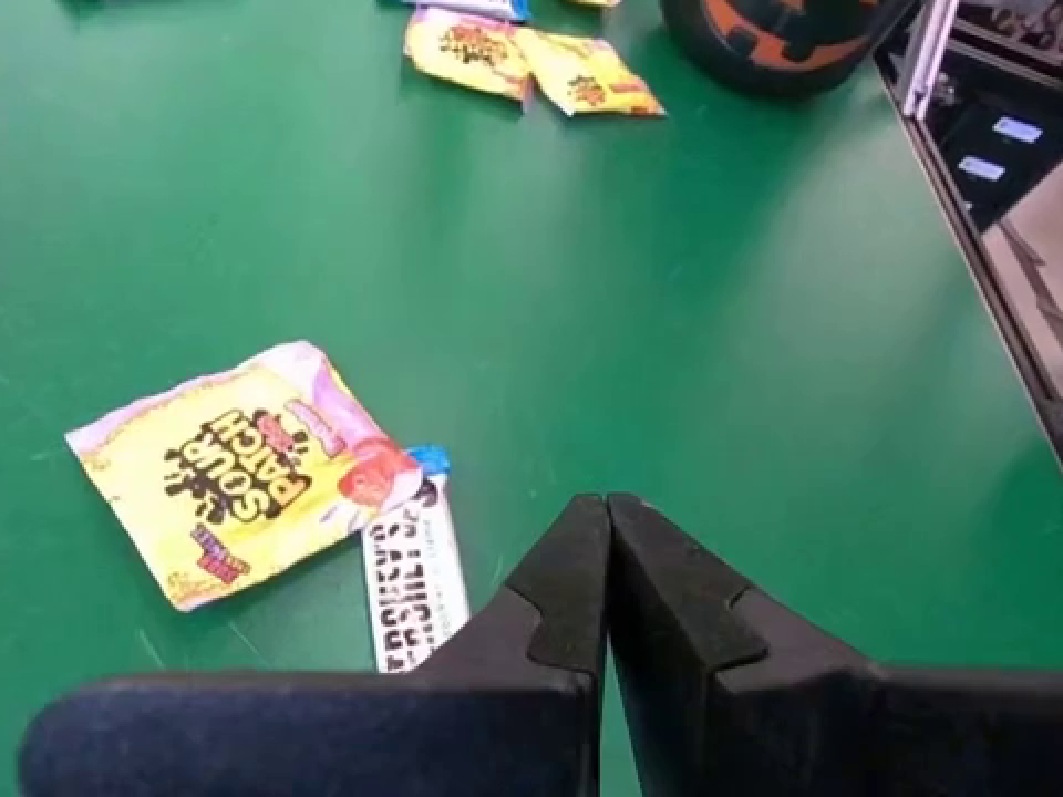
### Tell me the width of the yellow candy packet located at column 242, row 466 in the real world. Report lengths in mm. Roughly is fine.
76

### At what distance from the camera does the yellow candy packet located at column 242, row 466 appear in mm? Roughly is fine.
215

